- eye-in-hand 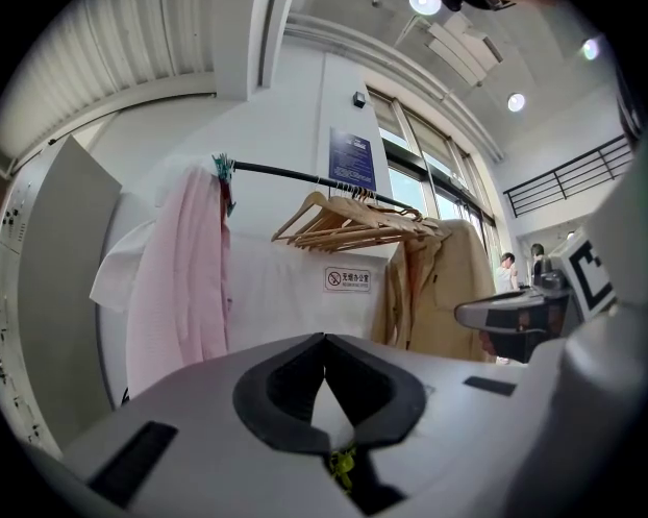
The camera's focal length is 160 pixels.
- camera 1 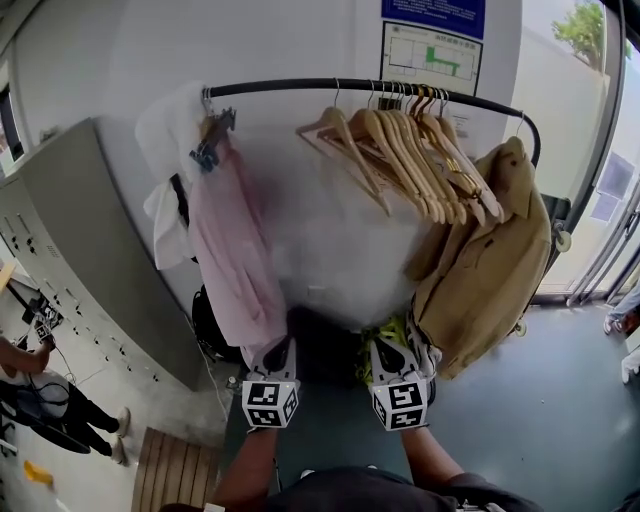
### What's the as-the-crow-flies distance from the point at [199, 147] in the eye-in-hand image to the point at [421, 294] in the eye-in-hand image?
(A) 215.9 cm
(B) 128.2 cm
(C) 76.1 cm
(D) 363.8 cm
(B) 128.2 cm

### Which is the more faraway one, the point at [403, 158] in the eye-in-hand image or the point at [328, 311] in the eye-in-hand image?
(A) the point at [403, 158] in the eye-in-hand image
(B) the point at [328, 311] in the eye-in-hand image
(A) the point at [403, 158] in the eye-in-hand image

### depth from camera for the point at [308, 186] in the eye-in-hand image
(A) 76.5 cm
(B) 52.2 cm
(A) 76.5 cm

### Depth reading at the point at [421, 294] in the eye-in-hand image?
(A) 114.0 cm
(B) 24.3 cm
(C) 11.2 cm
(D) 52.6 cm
(D) 52.6 cm

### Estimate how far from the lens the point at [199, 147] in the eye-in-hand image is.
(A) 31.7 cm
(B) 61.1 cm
(B) 61.1 cm

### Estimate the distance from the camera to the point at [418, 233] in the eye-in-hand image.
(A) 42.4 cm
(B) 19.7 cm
(A) 42.4 cm

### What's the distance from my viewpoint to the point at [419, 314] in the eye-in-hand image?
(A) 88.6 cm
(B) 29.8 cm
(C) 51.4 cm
(C) 51.4 cm

